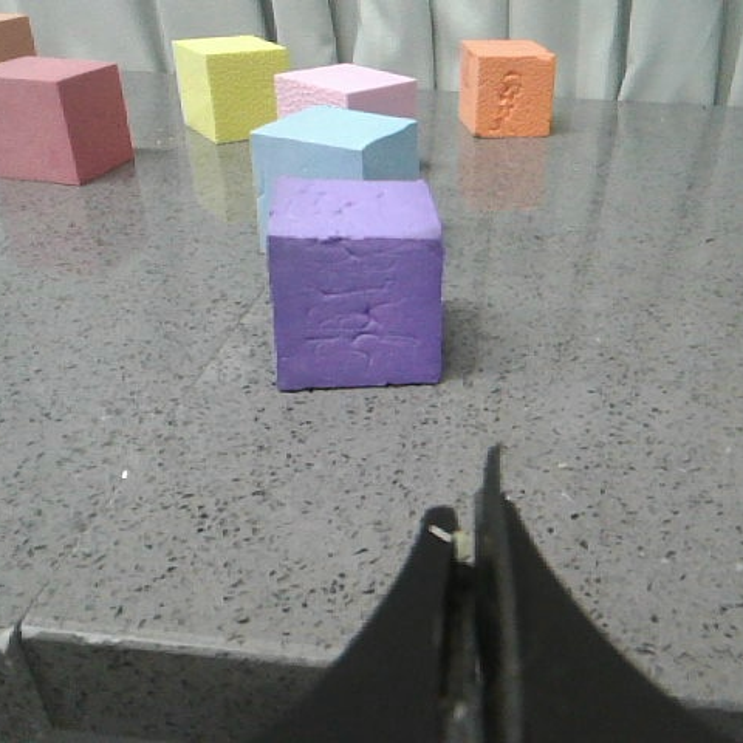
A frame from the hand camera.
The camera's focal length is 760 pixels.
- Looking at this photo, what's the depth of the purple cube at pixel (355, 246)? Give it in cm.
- 25.0 cm
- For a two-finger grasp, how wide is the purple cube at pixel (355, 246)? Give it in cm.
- 5.7 cm
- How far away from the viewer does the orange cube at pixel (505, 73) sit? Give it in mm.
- 560 mm
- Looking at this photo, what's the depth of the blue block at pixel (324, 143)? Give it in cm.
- 33.8 cm
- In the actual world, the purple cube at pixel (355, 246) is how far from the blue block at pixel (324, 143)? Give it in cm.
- 10.8 cm
